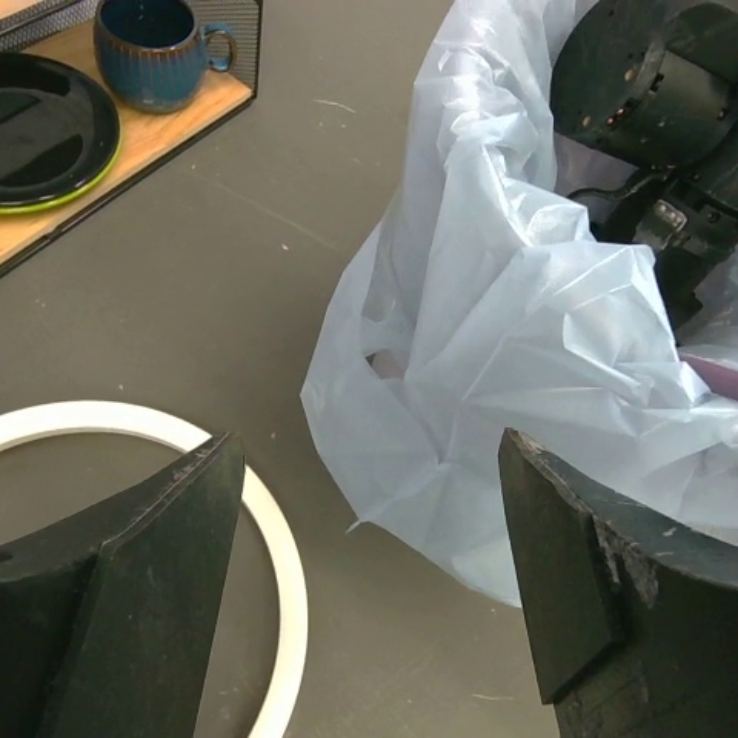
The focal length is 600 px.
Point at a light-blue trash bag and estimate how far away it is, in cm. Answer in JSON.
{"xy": [511, 331], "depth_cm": 17.5}
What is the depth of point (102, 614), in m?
0.07
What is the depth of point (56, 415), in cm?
36.1
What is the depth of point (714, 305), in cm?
30.5
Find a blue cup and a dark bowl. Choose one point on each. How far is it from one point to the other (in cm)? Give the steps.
Blue cup: pixel (157, 46), depth ≈ 47.5 cm
Dark bowl: pixel (3, 131), depth ≈ 44.0 cm
Gap across the image ≈ 13.0 cm
Depth gap = 47.5 − 44.0 = 3.5 cm
Straight-line distance = √(gap across the image² + depth gap²) = √(13.0² + 3.5²) = 13.5 cm
